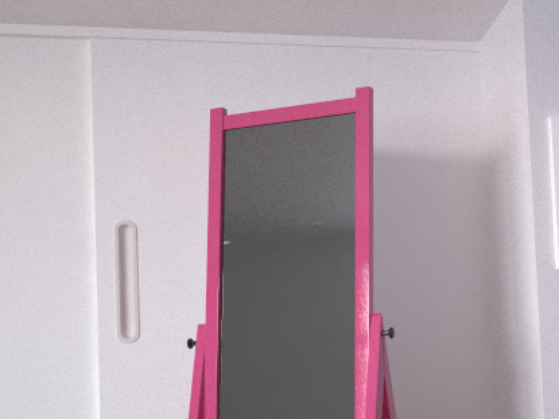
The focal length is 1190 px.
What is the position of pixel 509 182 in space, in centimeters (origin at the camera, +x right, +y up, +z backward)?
(69, 8, -352)

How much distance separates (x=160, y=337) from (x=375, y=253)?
686 millimetres

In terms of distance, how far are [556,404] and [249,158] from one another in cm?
110

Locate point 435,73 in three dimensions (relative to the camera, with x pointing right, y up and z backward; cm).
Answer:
(49, 43, -373)

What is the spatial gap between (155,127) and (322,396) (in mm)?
996

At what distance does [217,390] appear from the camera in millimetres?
3181

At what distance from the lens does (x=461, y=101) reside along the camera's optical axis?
12.3 ft

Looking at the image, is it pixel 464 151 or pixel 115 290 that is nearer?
pixel 115 290

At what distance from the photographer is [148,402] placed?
3.44m

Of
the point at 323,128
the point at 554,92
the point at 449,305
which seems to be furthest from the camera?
the point at 449,305

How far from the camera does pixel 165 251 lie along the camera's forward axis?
3503 millimetres

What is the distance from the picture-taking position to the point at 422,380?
11.8 feet

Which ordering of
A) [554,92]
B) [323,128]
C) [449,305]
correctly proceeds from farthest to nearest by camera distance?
[449,305] → [554,92] → [323,128]

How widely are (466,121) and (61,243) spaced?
1.28 m

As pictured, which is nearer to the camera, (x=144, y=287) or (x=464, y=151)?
(x=144, y=287)

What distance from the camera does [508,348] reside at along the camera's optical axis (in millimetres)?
3532

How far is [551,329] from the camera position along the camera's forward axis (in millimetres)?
3309

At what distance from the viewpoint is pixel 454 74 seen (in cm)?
375

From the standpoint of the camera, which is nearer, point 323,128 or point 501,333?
point 323,128

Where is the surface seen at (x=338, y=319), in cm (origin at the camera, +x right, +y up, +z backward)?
(15, -28, -305)

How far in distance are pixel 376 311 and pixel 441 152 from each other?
541 mm

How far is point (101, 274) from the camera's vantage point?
3.46 m

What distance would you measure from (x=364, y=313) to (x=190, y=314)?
679mm
